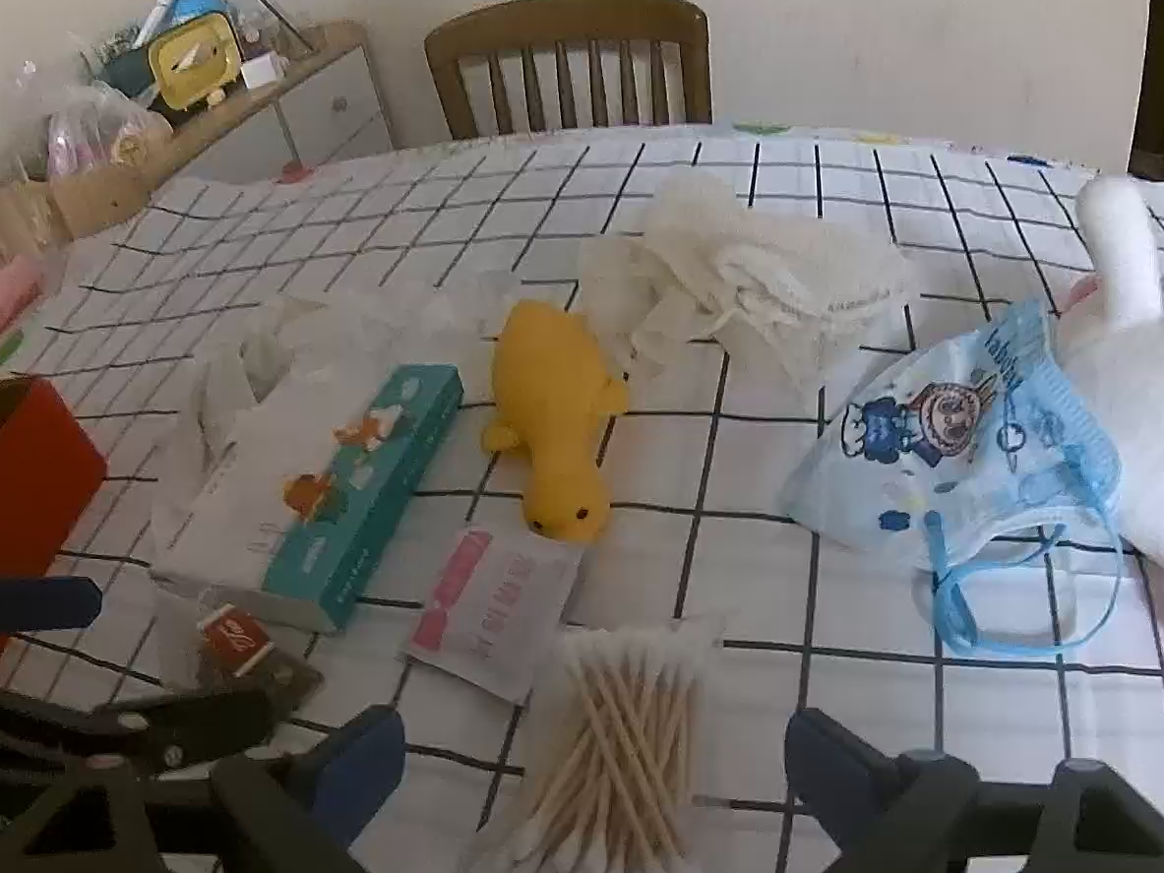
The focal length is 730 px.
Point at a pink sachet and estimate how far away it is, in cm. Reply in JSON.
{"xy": [497, 605], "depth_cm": 20.8}
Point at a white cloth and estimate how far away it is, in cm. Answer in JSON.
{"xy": [753, 271], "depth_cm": 25.4}
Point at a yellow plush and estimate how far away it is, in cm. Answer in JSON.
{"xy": [556, 408], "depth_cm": 24.3}
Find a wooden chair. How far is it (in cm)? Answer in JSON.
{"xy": [574, 23], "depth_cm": 84.8}
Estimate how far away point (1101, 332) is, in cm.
17.1
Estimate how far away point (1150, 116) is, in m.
1.848
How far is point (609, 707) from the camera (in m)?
0.173
